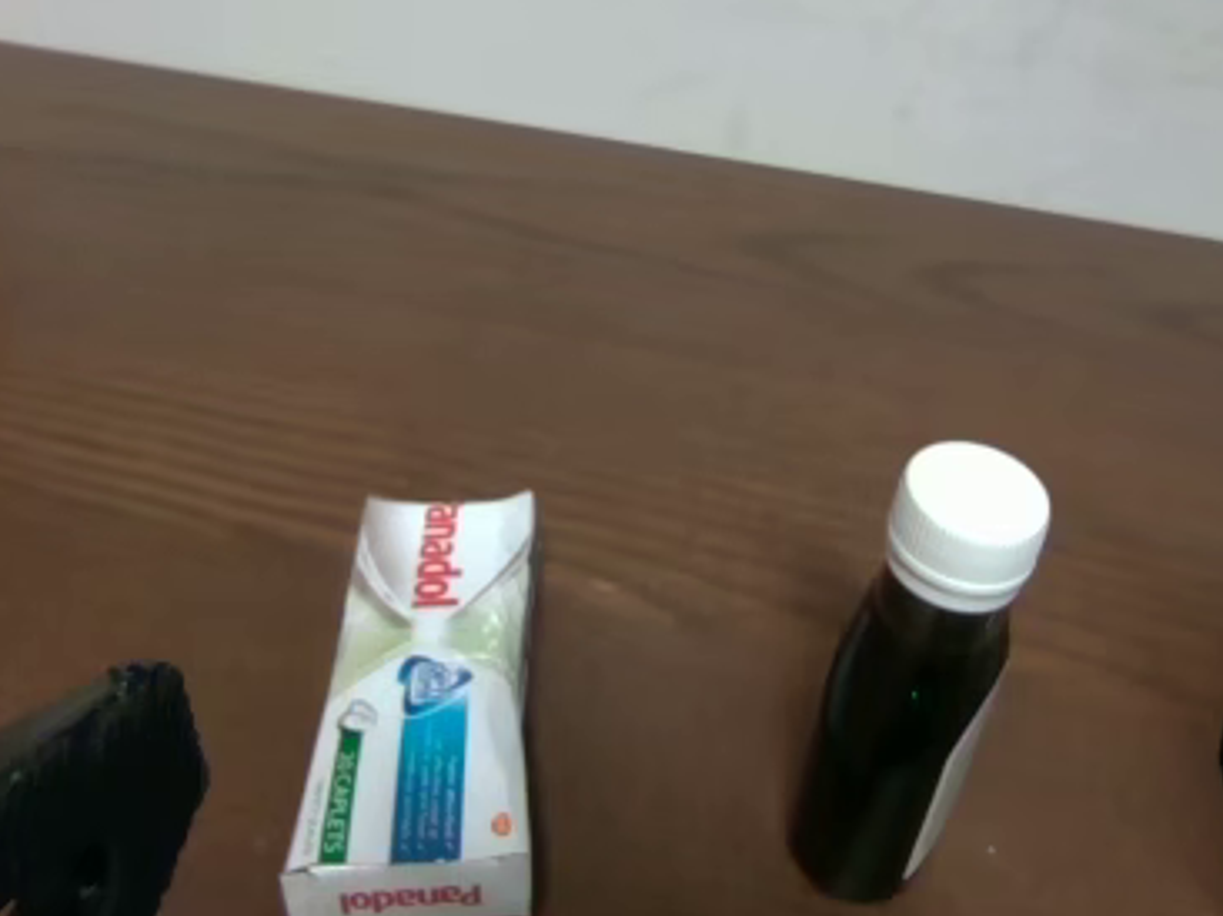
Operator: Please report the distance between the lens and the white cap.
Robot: The white cap sits 21.3 centimetres from the camera.
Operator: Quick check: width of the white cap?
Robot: The white cap measures 2.8 centimetres across.
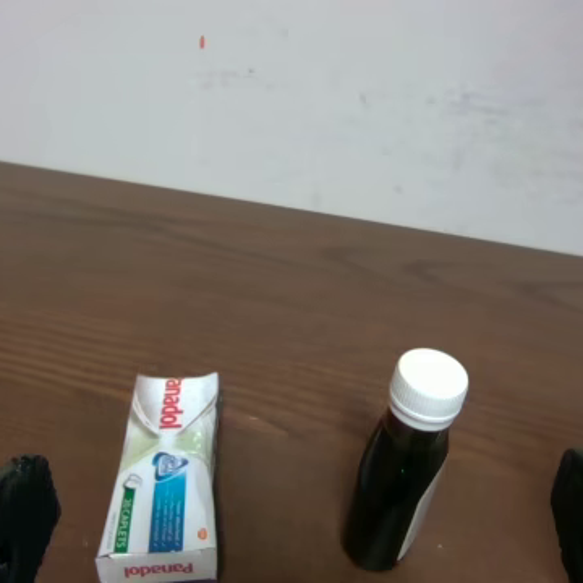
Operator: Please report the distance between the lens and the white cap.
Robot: The white cap sits 21.3 centimetres from the camera.
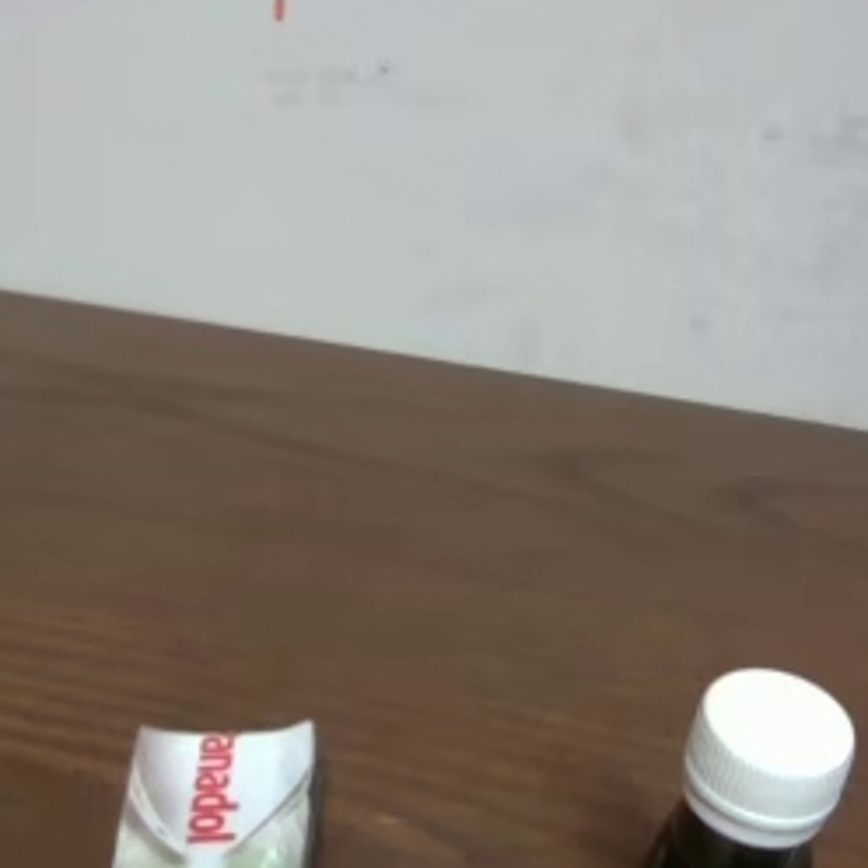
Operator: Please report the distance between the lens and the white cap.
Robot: The white cap sits 21.3 centimetres from the camera.
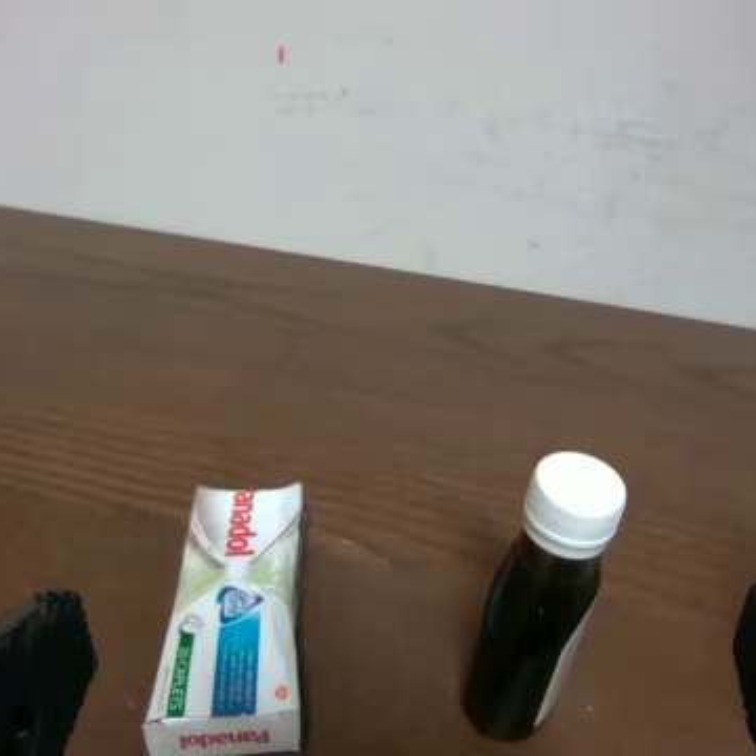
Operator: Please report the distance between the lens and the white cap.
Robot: The white cap sits 21.3 centimetres from the camera.
